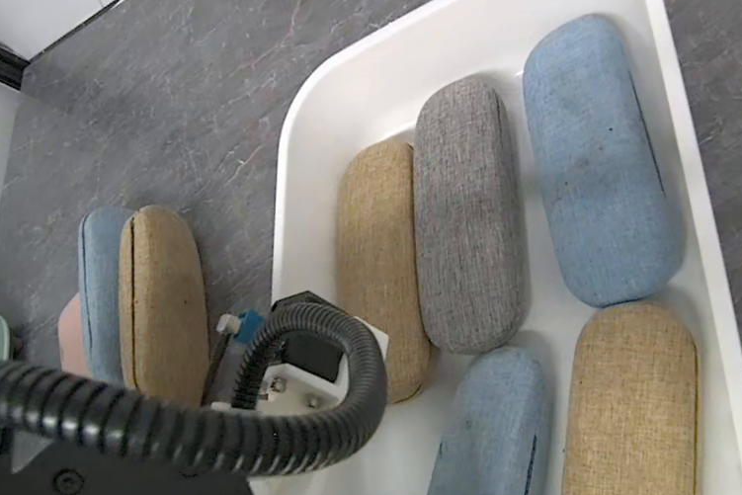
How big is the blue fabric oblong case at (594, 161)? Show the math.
Actual span: about 15.3 cm
Edge pixels: (552, 32), (639, 298)
Span in pixels = sqrt((639 - 552)^2 + (298 - 32)^2) = 280 px
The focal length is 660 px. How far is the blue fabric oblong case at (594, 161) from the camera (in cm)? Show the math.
Distance = focal length * actual span / span in pixels = 660 * 15.3 / 280 = 36.1 cm
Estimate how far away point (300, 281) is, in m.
0.405
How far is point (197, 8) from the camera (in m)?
0.665
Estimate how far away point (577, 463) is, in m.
0.308
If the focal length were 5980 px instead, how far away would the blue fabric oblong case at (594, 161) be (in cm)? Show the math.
Distance = focal length * actual span / span in pixels = 5980 * 15.3 / 280 = 326.8 cm
